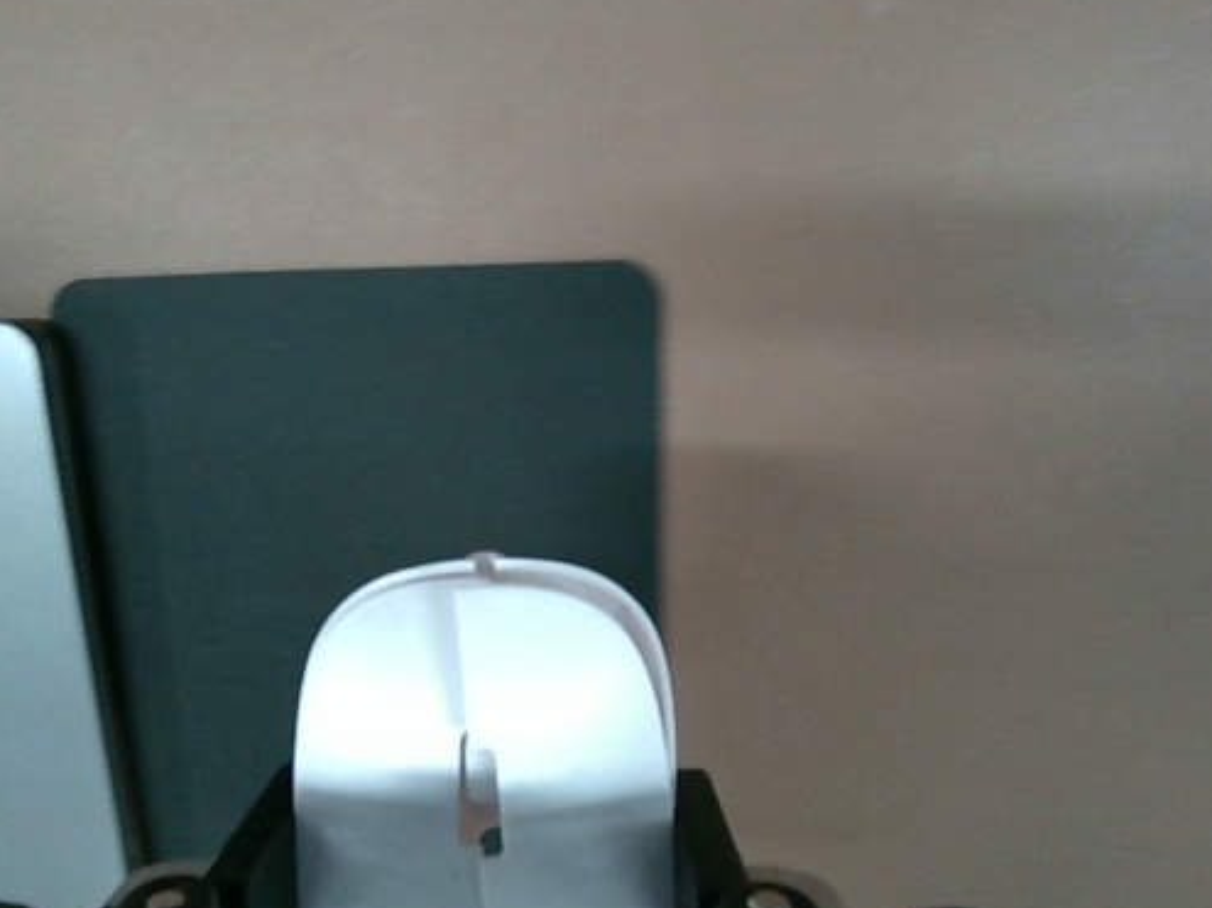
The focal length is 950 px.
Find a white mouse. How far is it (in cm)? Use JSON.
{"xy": [486, 737], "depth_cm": 14.5}
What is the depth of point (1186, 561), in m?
0.244
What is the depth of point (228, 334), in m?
0.247
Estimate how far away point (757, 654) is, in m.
0.259
